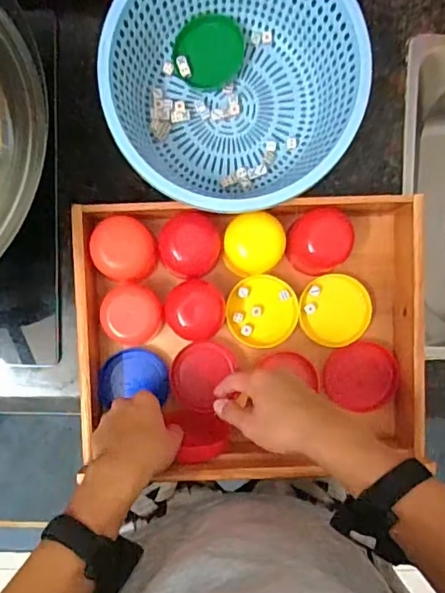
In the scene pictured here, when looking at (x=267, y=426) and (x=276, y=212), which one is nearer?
(x=267, y=426)

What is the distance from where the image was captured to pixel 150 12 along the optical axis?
626 millimetres

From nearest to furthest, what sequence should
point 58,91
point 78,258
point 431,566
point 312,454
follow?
point 431,566 → point 312,454 → point 78,258 → point 58,91

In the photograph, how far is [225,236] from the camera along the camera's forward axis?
631mm

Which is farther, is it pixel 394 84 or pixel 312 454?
pixel 394 84

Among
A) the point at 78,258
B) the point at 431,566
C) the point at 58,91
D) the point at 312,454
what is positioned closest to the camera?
the point at 431,566

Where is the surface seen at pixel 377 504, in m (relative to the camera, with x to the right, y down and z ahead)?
(0.132, 0.176, 0.443)

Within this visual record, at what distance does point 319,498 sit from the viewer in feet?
2.13

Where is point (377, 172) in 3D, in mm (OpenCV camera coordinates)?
(192, -151, 702)

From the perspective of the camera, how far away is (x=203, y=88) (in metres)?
0.69

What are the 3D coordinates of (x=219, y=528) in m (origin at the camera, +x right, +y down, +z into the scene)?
(-0.003, 0.214, 0.474)

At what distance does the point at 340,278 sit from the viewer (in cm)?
67.2

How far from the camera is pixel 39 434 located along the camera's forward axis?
1.51 m

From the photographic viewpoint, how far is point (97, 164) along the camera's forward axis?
0.70 metres

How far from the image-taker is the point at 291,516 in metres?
0.52

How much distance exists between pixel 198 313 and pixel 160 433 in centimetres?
15.3

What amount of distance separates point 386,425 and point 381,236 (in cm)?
23.8

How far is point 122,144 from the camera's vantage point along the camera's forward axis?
0.59m

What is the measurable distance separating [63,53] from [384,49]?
389 mm

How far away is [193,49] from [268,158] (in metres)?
0.15

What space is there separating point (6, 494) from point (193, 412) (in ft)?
3.72

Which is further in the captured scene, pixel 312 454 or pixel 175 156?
pixel 175 156

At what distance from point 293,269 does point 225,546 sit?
35.2 cm
